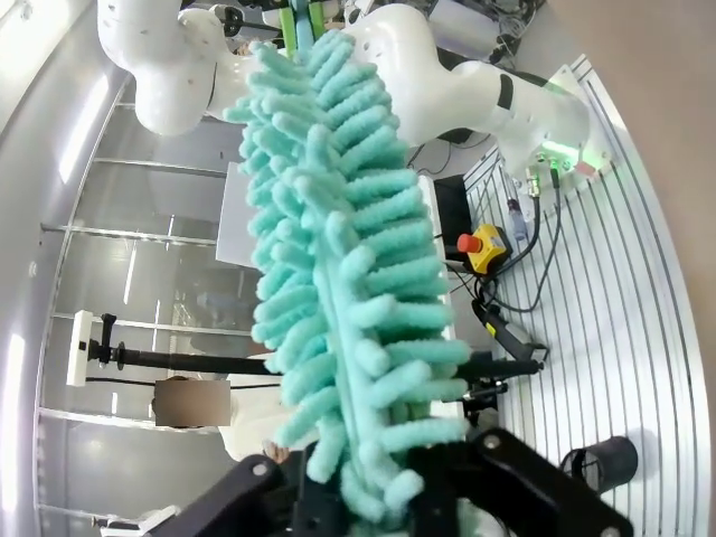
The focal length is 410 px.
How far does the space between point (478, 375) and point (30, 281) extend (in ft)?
8.635

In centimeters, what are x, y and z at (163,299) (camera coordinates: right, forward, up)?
(-129.2, 245.6, -15.0)

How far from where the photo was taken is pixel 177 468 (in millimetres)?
2079

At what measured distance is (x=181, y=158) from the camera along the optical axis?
284.3 cm

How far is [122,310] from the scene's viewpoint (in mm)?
2317

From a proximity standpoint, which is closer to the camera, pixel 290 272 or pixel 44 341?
pixel 290 272

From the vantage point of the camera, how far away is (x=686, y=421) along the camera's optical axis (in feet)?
1.243

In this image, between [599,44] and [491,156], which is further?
[491,156]

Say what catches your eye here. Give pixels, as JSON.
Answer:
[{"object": "strands", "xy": [337, 257]}]

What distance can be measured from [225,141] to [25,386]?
238.4cm

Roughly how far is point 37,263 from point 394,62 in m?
2.604

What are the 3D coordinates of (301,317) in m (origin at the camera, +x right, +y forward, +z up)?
(-0.017, 0.118, -0.012)

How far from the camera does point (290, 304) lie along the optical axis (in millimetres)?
118

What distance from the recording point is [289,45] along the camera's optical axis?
0.222 metres

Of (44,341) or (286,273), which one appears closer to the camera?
(286,273)

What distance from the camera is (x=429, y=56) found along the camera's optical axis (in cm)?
48.5

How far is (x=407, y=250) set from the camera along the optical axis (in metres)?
0.114

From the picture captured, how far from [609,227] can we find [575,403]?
29.5cm
